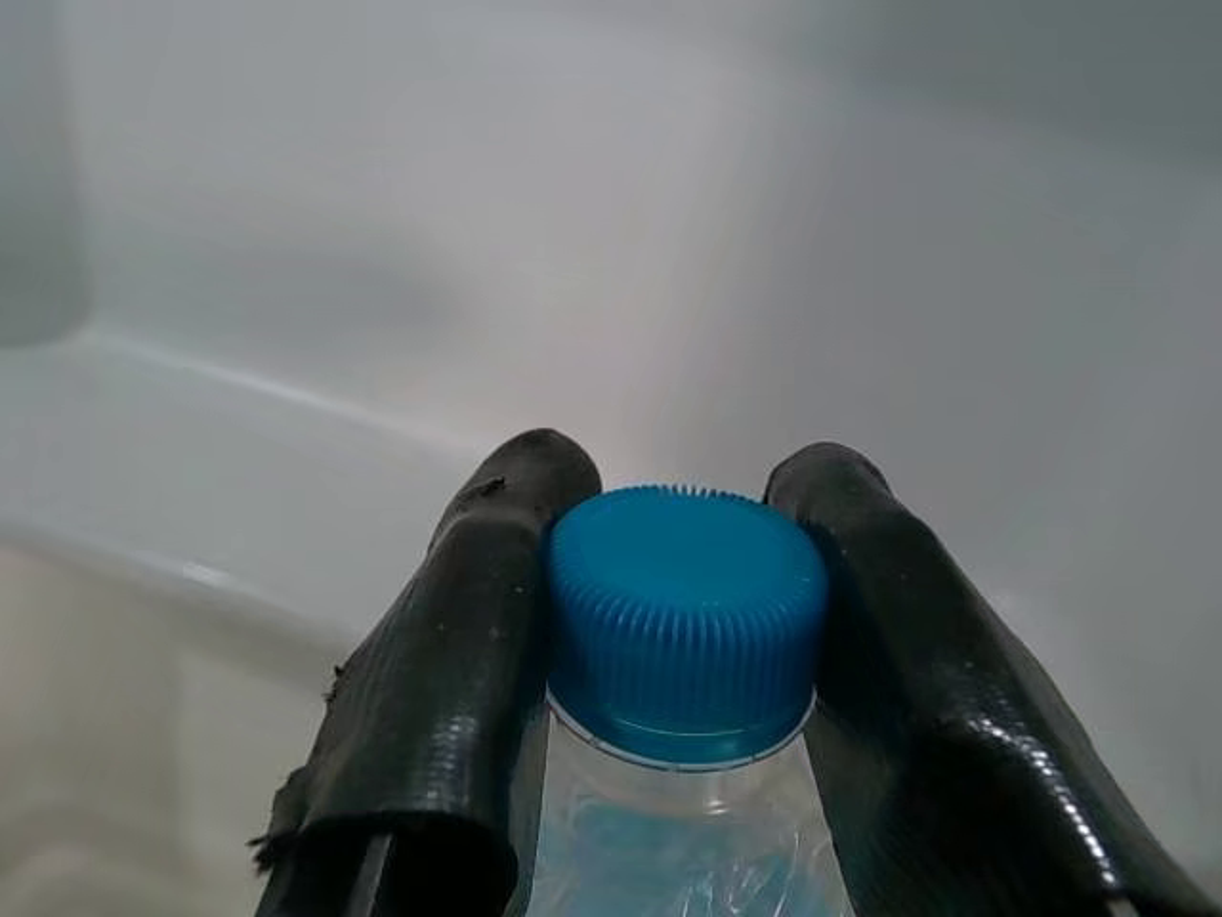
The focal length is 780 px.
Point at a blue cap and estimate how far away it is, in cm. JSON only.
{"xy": [690, 593], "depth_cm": 7.0}
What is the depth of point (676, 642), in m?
0.07
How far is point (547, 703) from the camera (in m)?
0.07
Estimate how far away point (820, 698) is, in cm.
7.8
